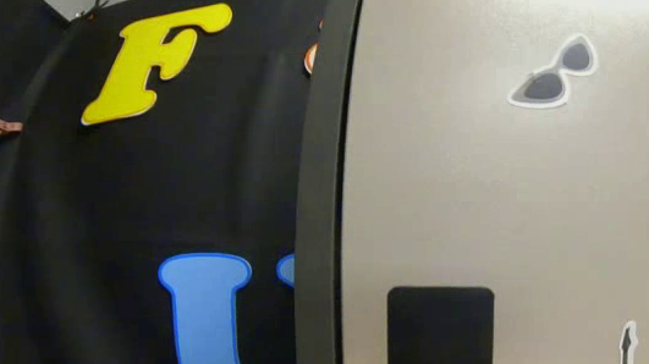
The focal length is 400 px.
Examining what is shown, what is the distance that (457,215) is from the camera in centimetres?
13.5

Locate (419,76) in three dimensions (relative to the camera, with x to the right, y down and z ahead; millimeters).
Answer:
(35, -51, 156)

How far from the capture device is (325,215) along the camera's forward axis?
144mm

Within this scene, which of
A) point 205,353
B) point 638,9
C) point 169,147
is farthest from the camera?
point 169,147

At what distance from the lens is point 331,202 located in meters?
0.145

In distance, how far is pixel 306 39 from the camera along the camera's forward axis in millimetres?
697

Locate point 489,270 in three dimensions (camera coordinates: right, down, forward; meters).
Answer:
(0.057, 0.034, 0.127)

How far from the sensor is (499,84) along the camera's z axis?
0.485 feet

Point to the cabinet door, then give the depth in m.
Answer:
(578, 232), 0.123 m

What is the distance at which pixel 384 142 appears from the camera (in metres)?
0.150

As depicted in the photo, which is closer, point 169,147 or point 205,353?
point 205,353

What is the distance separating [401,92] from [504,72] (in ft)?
0.141

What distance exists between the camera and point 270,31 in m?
0.712

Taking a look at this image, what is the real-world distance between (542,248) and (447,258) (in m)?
0.035

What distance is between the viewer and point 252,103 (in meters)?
0.662

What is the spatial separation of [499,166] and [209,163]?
22.09 inches

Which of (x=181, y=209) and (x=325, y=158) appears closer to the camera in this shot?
(x=325, y=158)

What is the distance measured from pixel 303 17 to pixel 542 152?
0.694 meters
